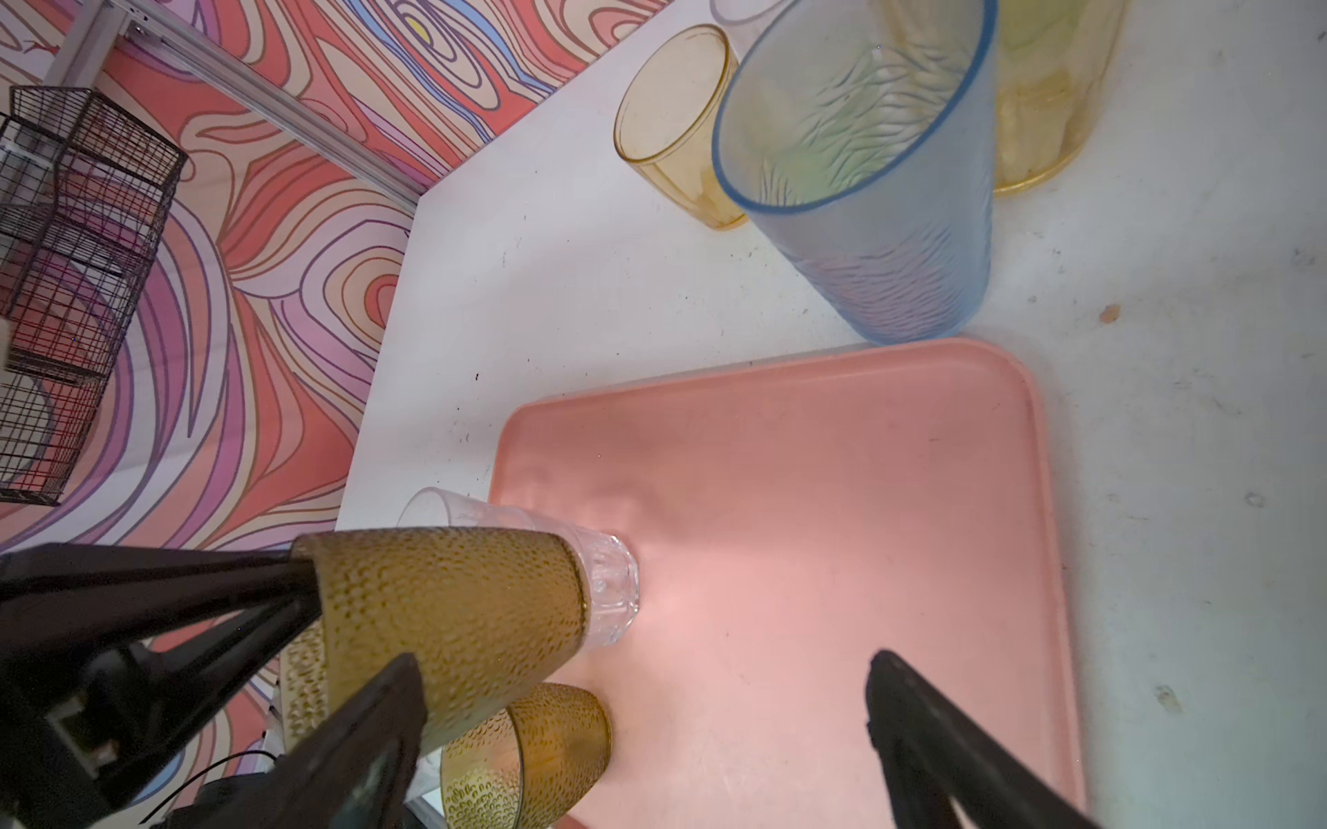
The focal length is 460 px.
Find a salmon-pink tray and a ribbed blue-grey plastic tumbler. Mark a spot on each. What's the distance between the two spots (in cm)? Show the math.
Salmon-pink tray: at (822, 499), depth ≈ 25.0 cm
Ribbed blue-grey plastic tumbler: at (887, 64), depth ≈ 17.0 cm
Offset in the image plane ≈ 16.2 cm
Depth offset = 25.0 − 17.0 = 8.0 cm
Total distance = √(offset in the image plane² + depth offset²) = √(16.2² + 8.0²) = 18.1 cm
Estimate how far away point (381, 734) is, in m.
0.075
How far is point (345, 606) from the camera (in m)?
0.141
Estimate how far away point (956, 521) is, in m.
0.211
